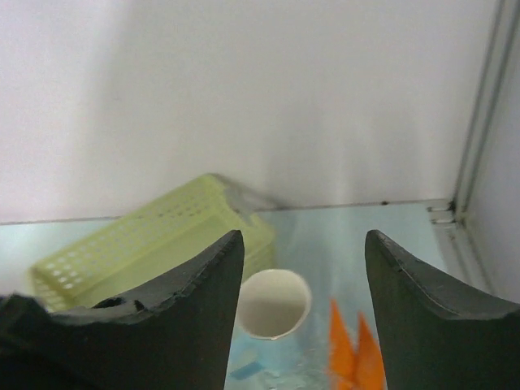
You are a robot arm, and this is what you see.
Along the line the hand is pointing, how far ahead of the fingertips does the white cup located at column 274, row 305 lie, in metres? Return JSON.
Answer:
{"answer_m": 0.077}
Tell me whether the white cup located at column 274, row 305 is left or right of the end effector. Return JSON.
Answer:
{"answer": "left"}
